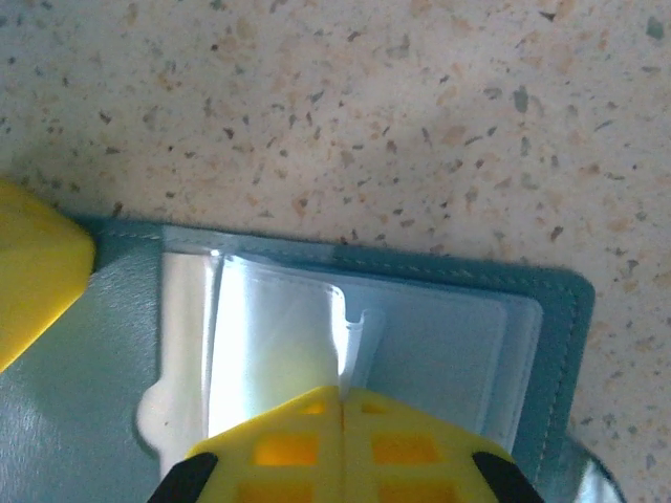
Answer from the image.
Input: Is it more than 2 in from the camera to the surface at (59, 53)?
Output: Yes.
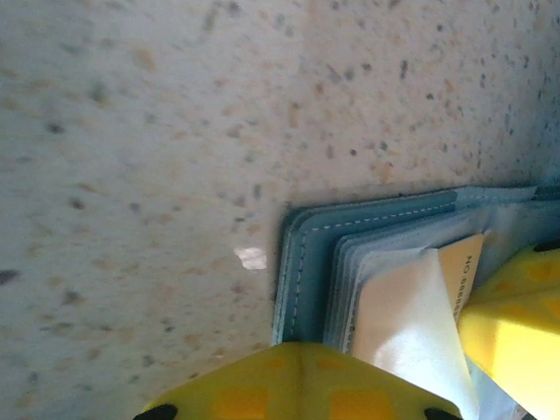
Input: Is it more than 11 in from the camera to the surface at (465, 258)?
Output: No.
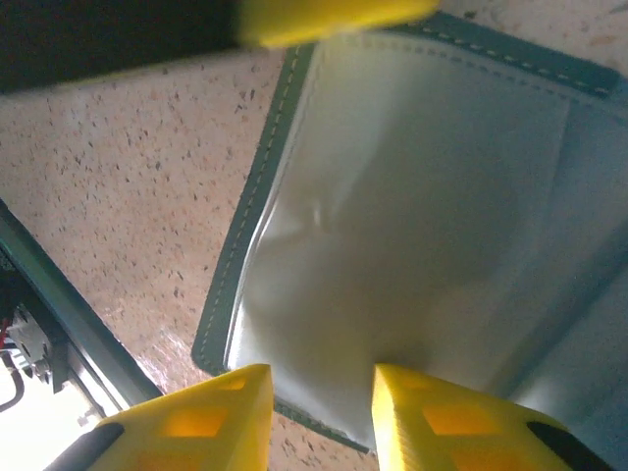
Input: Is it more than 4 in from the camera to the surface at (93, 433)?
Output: No.
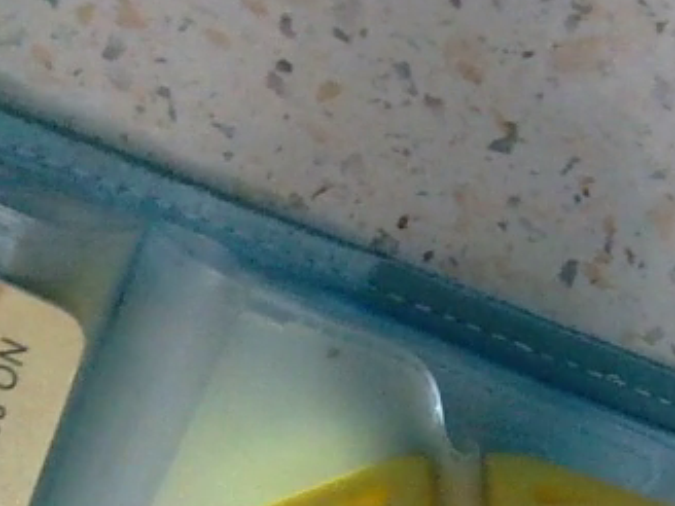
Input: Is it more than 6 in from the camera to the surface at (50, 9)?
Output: No.
